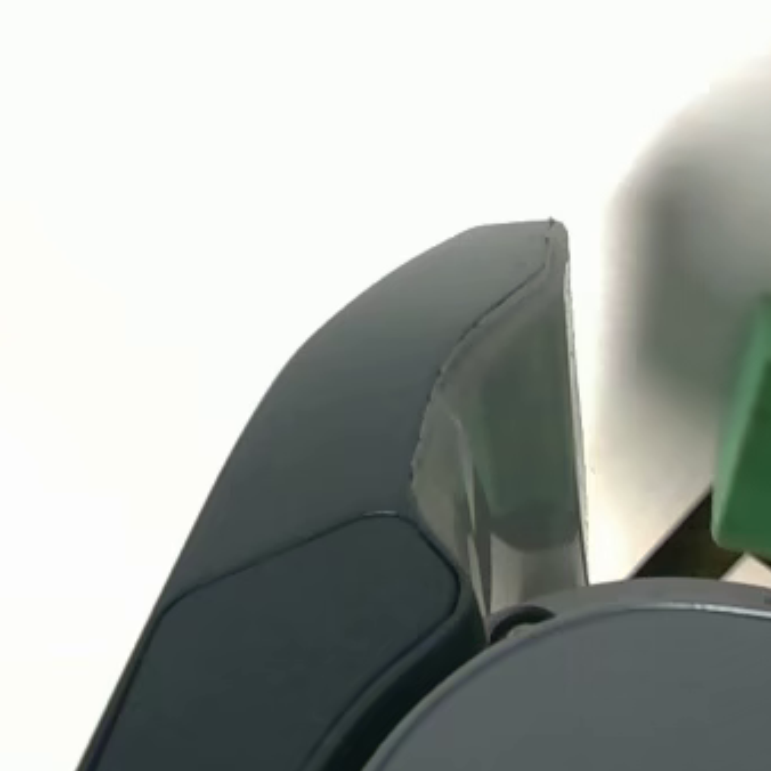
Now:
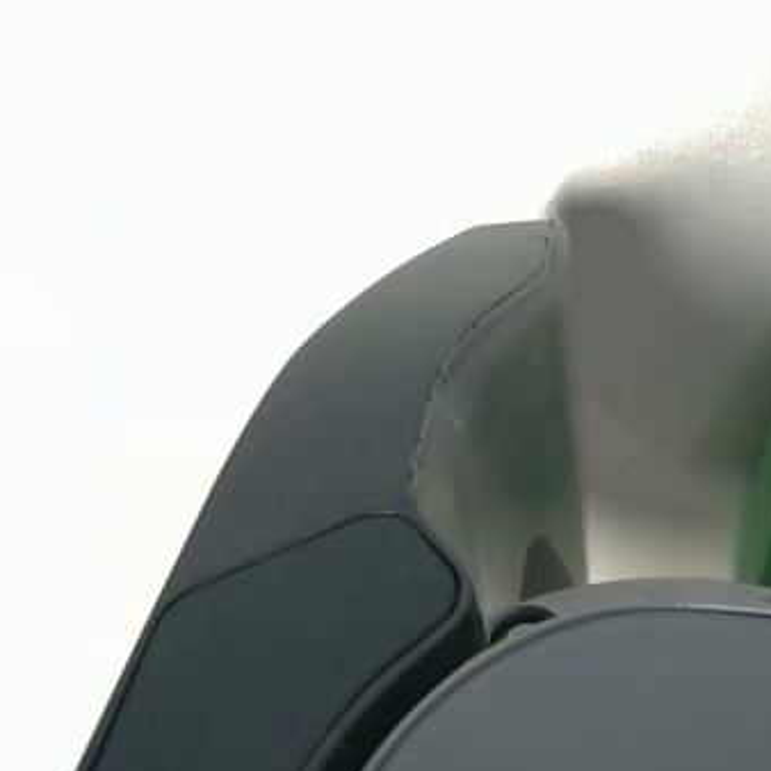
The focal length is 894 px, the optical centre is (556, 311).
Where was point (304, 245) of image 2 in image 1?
[283, 255]
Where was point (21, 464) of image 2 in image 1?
[45, 456]
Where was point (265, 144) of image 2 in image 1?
[249, 176]
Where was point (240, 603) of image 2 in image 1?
on the gripper
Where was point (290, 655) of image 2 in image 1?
on the gripper
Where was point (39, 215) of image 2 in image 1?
[63, 243]
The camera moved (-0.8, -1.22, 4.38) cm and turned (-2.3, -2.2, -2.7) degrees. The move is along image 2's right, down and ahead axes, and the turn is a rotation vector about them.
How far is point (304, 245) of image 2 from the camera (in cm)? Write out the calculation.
Match in image 1: (283, 255)
Lens distortion: small
With the camera's turn undone = (283, 255) rotated by (2.3, 2.2, 2.7) degrees = (323, 208)
Shift in y = 208 - 245 = -37 px
Pixels from centre = 208 - 311 = -103 px
Depth = (focal length * move down - pixels from centre * move ahead) / shift = (894 * (-1.22) - (-103) * 4.38) / (-37) = (-1090.68 - (-451.14)) / (-37) = -639.54 / (-37) = 17.3 cm
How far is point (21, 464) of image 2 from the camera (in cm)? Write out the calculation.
Match in image 1: (45, 456)
Lens distortion: small
With the camera's turn undone = (45, 456) rotated by (2.3, 2.2, 2.7) degrees = (87, 394)
Shift in y = 394 - 464 = -70 px
Pixels from centre = 394 - 311 = 83 px
Depth = (focal length * move down - pixels from centre * move ahead) / shift = (894 * (-1.22) - 83 * 4.38) / (-70) = (-1090.68 - 363.54) / (-70) = -1454.22 / (-70) = 20.8 cm
